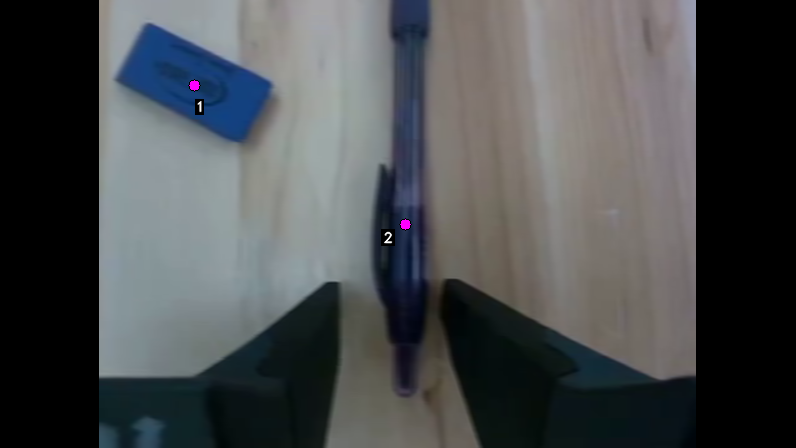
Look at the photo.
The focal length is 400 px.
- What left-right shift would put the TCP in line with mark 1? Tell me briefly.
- Roughly 5.7cm to the left.
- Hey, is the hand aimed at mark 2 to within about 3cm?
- Yes.
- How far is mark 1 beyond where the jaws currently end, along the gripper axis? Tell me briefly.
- 2.8cm forward.
